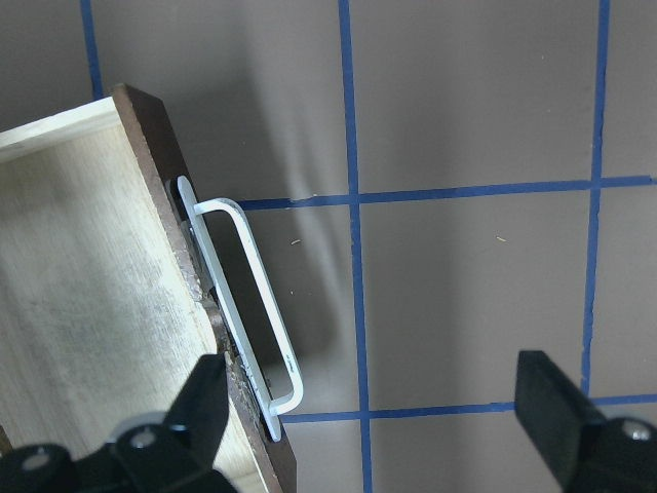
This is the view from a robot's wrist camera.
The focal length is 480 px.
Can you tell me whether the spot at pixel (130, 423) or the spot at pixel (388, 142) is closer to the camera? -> spot at pixel (130, 423)
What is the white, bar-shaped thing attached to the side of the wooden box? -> A handle.
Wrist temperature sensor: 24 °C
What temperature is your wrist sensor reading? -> My wrist sensor reads 24 °C.
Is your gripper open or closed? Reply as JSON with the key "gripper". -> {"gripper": "open"}
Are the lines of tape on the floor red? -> No, they're blue.
